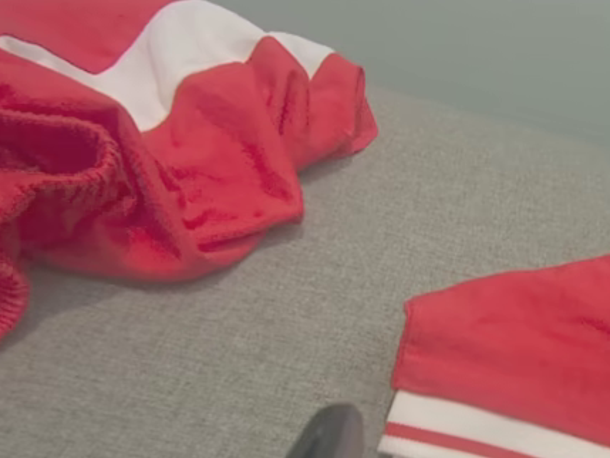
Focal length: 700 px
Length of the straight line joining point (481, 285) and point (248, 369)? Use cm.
The Euclidean distance from point (481, 285) to point (248, 369) measures 7.0 cm.
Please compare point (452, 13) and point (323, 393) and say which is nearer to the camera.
Point (452, 13) and point (323, 393) differ in depth, and the closer of them is point (323, 393).
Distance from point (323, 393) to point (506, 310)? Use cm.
The real-world distance between point (506, 310) and point (323, 393) is approximately 5.7 cm.
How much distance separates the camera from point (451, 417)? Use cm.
The distance from the camera to point (451, 417) is 17.6 cm.
